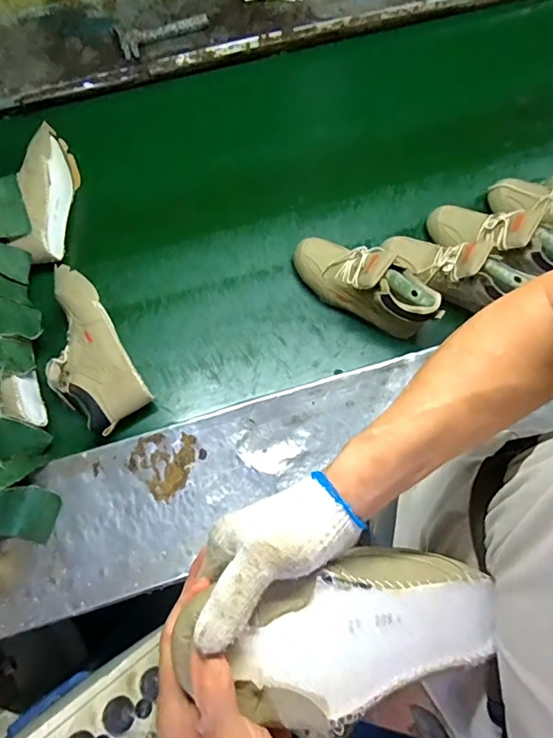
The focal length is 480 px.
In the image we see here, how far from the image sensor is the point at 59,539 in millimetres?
740

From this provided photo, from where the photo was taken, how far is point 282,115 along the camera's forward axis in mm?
1144

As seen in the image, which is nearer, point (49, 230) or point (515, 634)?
point (515, 634)

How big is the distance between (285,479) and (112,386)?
12.57 inches

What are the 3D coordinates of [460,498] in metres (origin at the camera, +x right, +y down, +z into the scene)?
(0.171, 0.120, 0.466)

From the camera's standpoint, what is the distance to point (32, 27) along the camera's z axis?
3.337 feet

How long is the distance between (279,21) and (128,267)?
2.242 feet

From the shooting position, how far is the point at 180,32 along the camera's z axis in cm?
103.2

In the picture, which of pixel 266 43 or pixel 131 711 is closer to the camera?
pixel 131 711

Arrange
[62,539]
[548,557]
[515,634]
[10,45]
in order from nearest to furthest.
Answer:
[548,557] < [515,634] < [62,539] < [10,45]

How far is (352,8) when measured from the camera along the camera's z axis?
1056 millimetres

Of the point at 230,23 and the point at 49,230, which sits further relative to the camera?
the point at 230,23

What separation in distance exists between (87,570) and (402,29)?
1.308 metres

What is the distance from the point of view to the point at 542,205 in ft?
3.074

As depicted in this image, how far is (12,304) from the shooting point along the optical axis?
819mm

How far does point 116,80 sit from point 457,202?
77.6 centimetres

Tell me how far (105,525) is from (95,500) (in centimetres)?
4.1

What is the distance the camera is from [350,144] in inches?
46.28

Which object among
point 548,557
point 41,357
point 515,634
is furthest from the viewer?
point 41,357

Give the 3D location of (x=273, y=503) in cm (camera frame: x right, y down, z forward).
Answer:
(-0.3, 10.0, 36.6)

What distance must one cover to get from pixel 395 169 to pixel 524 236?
452mm

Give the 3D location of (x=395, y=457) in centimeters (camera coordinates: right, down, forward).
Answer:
(8.9, 6.6, 37.0)

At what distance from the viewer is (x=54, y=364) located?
782mm
